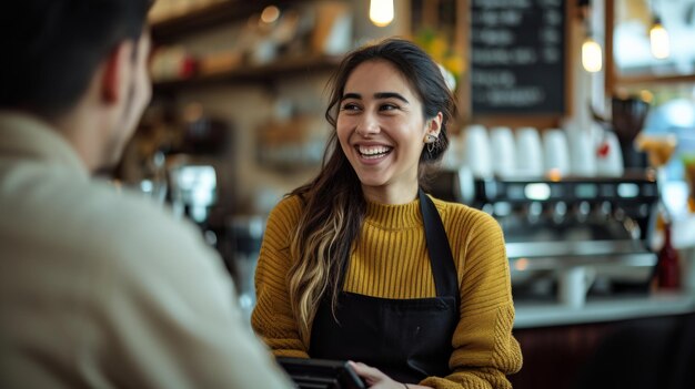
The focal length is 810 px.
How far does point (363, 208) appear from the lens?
1768 mm

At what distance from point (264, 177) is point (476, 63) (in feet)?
6.82

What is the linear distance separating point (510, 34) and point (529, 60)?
0.64ft

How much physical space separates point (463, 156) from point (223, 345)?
2778 millimetres

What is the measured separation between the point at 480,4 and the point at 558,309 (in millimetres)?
2520

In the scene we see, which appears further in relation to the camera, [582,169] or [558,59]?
[558,59]

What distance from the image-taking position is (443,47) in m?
3.89

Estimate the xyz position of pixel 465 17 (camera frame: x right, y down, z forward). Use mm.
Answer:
(715, -1074, 4918)

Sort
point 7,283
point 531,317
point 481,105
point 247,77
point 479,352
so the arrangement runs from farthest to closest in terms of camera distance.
1. point 247,77
2. point 481,105
3. point 531,317
4. point 479,352
5. point 7,283

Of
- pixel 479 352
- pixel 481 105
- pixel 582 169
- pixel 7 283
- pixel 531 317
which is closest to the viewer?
pixel 7 283

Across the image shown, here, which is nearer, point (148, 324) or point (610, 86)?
point (148, 324)

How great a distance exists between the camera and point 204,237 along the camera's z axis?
357 centimetres

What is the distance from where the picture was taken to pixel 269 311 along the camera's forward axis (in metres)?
1.66

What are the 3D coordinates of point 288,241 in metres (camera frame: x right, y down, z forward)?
(-0.13, 0.10, 1.72)

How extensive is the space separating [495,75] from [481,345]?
3580mm

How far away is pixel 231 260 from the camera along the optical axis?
3.89 metres

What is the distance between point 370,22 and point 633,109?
213cm

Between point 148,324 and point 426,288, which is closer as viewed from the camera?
point 148,324

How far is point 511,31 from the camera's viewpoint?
16.4ft

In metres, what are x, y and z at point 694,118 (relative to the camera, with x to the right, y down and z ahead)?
(1.93, -0.43, 4.52)

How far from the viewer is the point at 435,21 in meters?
4.97

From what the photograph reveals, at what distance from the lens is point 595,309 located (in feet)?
10.00

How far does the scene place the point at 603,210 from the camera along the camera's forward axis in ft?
11.0
